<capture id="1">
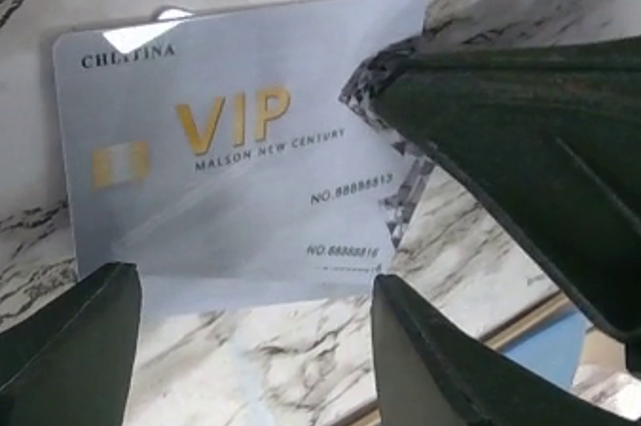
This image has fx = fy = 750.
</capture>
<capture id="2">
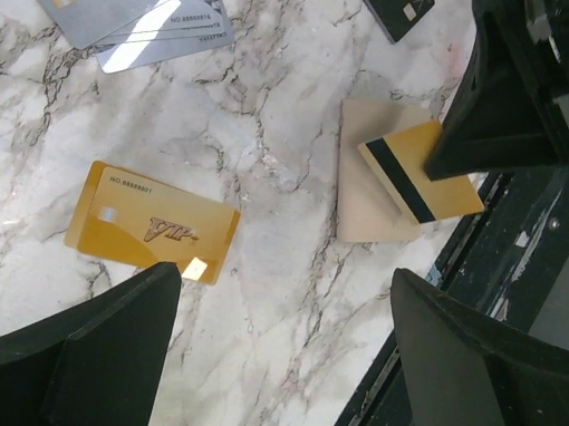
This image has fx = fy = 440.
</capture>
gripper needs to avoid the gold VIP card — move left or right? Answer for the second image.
right
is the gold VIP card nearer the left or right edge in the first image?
left
